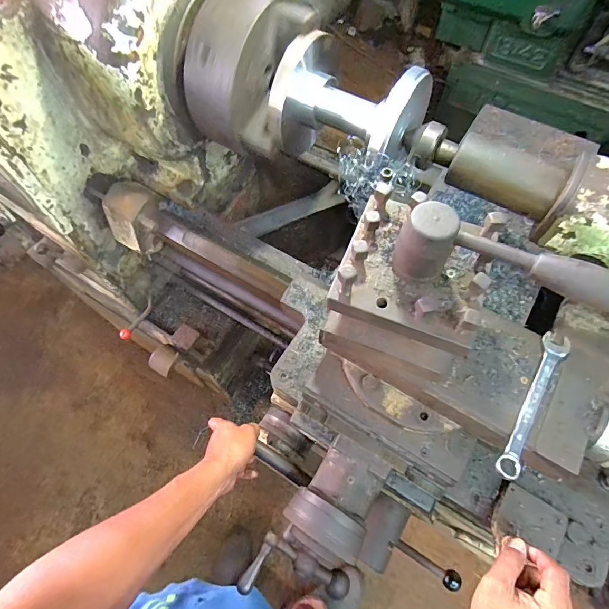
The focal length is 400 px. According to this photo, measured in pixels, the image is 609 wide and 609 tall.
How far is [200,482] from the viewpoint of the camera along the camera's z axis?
499mm

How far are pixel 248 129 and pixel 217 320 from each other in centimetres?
65.6

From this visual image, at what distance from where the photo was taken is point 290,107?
544 millimetres

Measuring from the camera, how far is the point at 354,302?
37.8 cm

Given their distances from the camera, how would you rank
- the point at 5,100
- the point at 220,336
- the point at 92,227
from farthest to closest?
the point at 220,336 > the point at 92,227 > the point at 5,100

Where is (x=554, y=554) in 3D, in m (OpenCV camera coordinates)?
(0.299, 0.298, 0.473)

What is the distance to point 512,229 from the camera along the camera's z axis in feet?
2.087

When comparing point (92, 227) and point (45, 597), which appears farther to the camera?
point (92, 227)

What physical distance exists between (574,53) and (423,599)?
6.706 feet

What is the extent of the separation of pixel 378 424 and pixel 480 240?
0.278 meters

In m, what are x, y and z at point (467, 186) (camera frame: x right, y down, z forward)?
(0.211, -0.152, 0.512)

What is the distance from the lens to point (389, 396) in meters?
0.502

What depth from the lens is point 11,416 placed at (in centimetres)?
148.8

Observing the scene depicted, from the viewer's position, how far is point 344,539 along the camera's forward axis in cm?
45.1

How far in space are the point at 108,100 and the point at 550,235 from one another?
64.2 centimetres

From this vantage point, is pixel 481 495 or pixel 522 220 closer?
pixel 481 495

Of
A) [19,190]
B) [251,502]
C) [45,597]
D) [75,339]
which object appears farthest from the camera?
[75,339]

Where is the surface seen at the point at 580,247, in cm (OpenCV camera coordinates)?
(33.0, -6.9, 47.4)

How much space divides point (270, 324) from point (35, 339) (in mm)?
1280

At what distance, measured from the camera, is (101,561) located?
0.389 metres

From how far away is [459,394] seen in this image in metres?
0.450

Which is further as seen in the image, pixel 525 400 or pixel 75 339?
pixel 75 339

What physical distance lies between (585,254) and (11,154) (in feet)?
2.689
